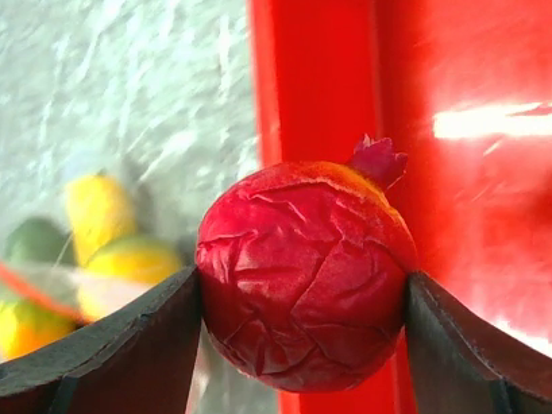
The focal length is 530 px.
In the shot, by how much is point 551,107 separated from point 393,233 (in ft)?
0.445

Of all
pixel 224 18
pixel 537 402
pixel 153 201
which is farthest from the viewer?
pixel 153 201

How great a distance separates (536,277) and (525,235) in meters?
0.019

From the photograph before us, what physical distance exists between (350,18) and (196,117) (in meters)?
0.160

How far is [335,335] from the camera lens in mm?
125

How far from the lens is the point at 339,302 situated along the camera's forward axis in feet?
0.407

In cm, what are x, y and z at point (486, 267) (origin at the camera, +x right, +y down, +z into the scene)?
(10.1, 2.9, 24.6)

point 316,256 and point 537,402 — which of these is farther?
point 316,256

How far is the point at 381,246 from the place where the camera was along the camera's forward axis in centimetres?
13.0

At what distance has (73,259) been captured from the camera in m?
0.419

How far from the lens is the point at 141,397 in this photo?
79mm

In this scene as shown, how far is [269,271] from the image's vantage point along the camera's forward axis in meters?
0.126

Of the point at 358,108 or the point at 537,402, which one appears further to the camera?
the point at 358,108

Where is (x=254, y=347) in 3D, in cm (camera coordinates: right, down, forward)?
(-0.5, 3.4, 12.9)

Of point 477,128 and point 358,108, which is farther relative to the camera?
point 358,108

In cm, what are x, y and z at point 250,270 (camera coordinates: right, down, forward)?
(-0.6, 1.5, 12.7)

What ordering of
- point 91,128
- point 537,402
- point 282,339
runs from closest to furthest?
1. point 537,402
2. point 282,339
3. point 91,128

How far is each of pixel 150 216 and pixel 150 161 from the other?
4.4 centimetres

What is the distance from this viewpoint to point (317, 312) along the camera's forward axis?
12.4 centimetres

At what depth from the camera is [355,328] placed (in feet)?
0.411

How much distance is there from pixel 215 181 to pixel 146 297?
0.268 meters

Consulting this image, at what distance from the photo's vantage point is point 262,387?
0.362 meters
